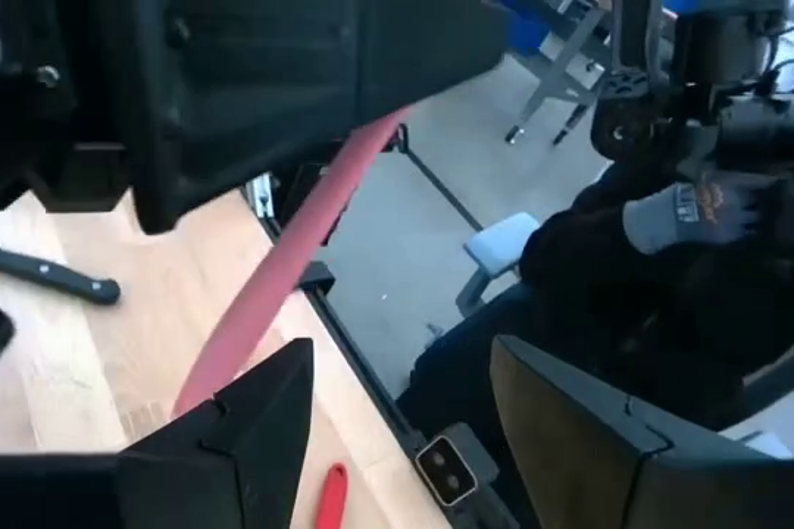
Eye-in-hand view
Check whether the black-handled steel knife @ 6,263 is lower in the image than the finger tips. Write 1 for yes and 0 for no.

0

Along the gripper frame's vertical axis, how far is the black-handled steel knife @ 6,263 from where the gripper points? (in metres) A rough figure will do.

down 0.06 m

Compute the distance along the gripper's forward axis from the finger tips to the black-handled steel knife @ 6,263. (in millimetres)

approximately 235 mm

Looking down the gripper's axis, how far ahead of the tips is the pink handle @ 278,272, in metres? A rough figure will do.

approximately 0.01 m

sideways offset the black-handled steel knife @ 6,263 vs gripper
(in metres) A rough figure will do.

left 0.27 m

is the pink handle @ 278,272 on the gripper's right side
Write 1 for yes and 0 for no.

0

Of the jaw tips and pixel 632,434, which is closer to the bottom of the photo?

pixel 632,434

